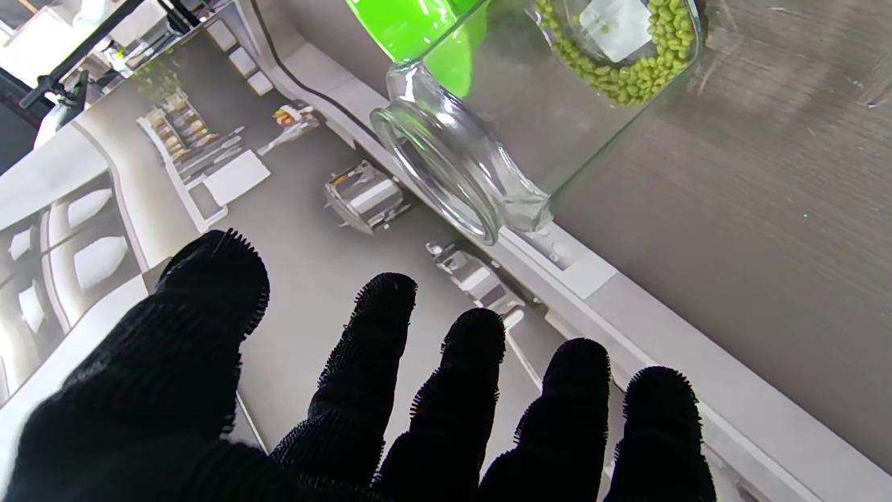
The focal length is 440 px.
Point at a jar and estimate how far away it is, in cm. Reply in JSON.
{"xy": [484, 159], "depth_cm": 20.0}
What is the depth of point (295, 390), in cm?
54.5
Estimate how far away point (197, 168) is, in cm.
81.6
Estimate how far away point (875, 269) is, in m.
0.23
